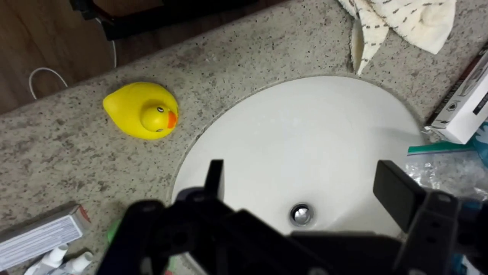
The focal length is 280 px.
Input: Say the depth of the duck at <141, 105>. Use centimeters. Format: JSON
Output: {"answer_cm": 34.2}
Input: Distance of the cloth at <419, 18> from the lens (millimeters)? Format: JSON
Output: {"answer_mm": 399}
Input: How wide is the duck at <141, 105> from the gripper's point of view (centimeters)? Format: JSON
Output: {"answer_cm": 7.7}
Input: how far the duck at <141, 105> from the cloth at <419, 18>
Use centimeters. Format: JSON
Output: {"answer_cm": 40.1}
